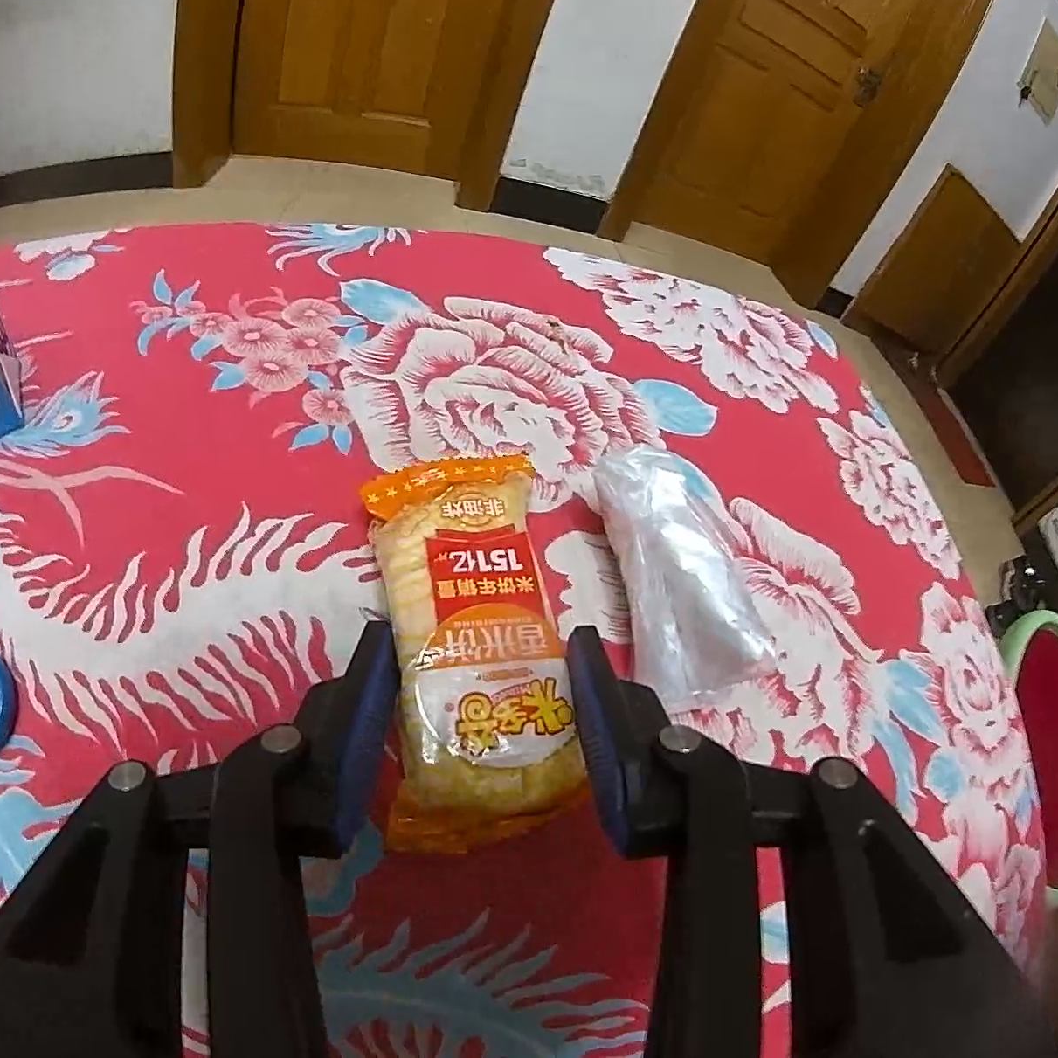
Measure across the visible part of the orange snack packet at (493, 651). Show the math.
Real size ~ 3.6 cm
Edges: (397, 659), (562, 646)
Size in the image = sqrt((562 - 397)**2 + (659 - 646)**2) = 166 px
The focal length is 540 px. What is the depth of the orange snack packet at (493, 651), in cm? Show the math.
Depth = focal length * real size / size in the image = 540 * 3.6 / 166 = 11.7 cm
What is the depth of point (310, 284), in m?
0.204
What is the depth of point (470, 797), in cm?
9.4
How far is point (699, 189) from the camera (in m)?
1.594
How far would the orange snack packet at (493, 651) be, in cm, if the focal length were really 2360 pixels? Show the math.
Depth = focal length * real size / size in the image = 2360 * 3.6 / 166 = 51.2 cm
